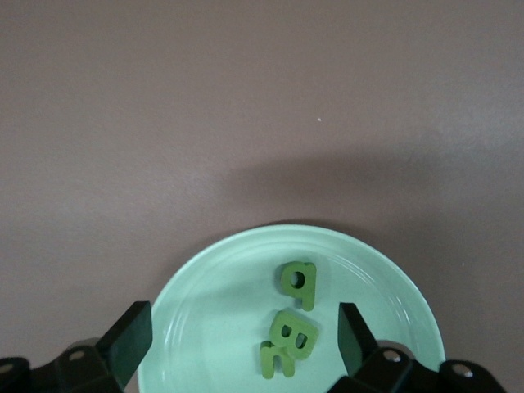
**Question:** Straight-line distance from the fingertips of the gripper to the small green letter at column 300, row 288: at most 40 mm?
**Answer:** No

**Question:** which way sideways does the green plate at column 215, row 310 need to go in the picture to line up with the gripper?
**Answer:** right

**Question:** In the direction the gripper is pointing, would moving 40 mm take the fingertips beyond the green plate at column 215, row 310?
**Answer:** No

